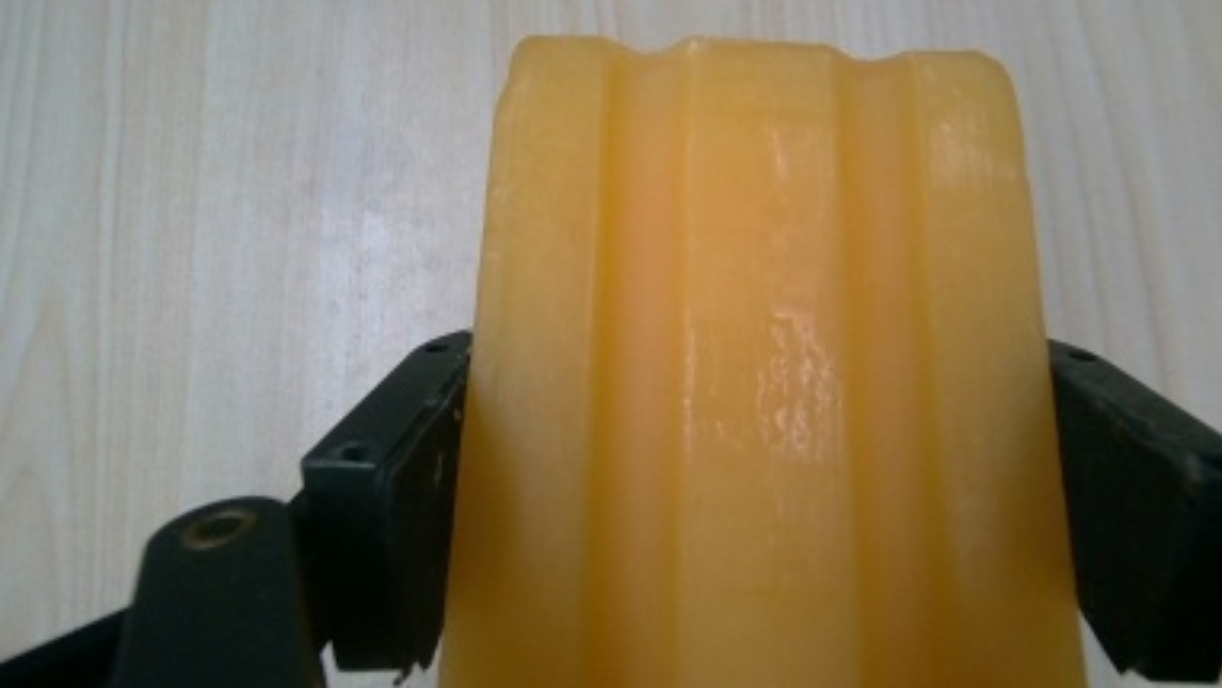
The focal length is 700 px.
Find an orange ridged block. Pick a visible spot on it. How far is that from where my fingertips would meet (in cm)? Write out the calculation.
Where the fingertips would meet: pixel (732, 356), depth ≈ 11.2 cm
Orange ridged block: pixel (759, 504), depth ≈ 7.4 cm
Ahead = object depth − fingertip depth = 7.4 − 11.2 = -3.8 cm
Right of the fingertips ≈ 0.0 cm
Down from the fingertips ≈ 1.4 cm
Distance = √(ahead² + right² + down²) = √((-3.8)² + 0.0² + 1.4²) = 4.0 cm
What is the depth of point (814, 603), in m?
0.07
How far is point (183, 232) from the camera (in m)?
0.19
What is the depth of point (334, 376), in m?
0.19
